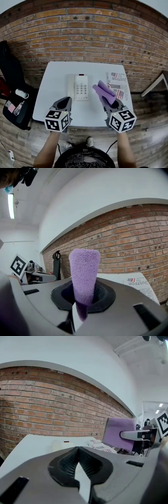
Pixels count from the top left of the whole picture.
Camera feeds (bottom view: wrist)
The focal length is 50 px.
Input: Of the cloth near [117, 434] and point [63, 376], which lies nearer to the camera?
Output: The nearer one is the cloth near [117, 434].
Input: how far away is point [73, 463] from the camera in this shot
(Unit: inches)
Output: Looks like 3.1 in.
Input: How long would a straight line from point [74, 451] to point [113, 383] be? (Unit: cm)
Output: Roughly 96.1 cm.
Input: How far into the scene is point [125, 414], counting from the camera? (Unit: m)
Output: I'd say 1.358 m.
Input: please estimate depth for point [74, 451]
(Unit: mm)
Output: That's 87 mm.
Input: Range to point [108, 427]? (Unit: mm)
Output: Roughly 191 mm.
